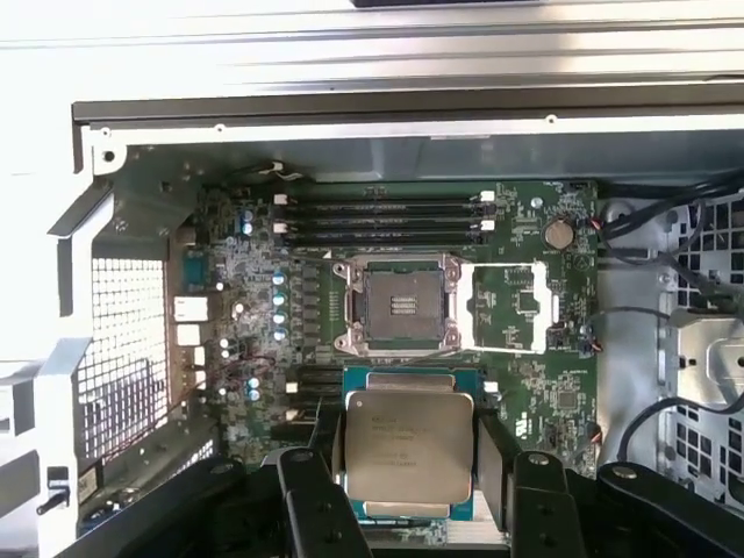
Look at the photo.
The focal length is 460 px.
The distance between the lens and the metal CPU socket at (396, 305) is 340 mm.
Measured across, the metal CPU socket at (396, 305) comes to 80 mm.
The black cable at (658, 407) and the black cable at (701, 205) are 146 mm apart.
